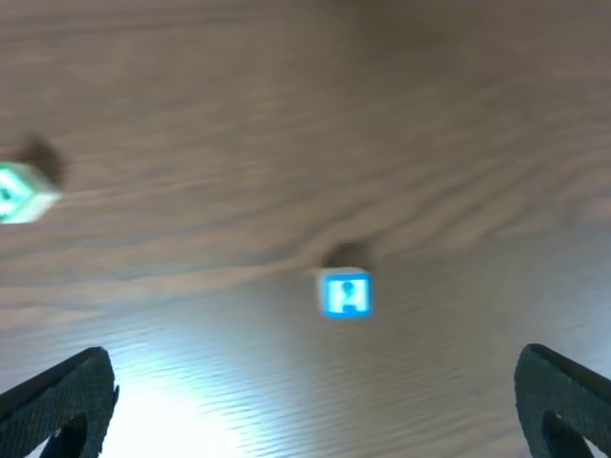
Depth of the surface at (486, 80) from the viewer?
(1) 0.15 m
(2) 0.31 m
2
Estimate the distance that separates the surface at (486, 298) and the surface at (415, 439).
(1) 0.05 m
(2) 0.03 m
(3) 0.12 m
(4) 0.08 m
3
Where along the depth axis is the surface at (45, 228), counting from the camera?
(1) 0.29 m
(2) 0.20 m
1
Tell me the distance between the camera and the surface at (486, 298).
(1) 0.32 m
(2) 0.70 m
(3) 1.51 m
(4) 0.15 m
1
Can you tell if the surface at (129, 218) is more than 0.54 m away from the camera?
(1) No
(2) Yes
1
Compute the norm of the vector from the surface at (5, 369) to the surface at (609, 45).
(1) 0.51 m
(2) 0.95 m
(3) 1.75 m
1
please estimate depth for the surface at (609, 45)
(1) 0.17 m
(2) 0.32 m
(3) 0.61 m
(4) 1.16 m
2
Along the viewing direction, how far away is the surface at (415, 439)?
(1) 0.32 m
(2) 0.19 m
1
